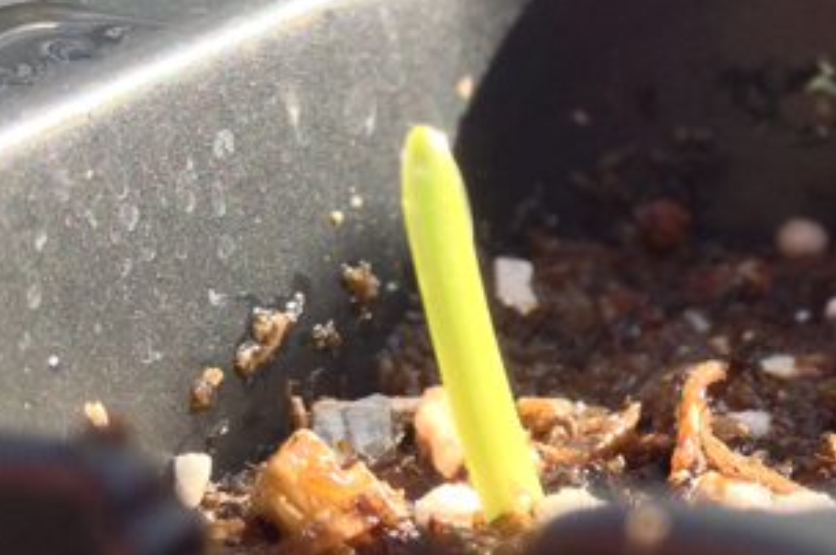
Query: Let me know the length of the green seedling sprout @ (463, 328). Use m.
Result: Approximately 0.013m
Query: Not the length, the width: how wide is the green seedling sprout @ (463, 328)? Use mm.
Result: Approximately 2mm
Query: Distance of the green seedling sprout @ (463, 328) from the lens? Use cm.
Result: Approximately 9.6cm
